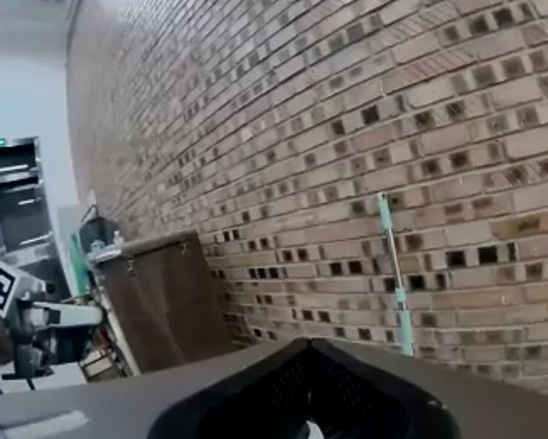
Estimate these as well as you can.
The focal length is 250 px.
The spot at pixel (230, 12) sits 0.878 m from the camera.
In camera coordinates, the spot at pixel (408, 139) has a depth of 0.568 m.
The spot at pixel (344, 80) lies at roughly 0.646 m from the camera.
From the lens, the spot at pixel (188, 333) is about 0.975 m away.
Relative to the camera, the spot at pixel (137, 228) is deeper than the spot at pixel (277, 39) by 1.212 m.
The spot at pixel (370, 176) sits 0.661 m from the camera.
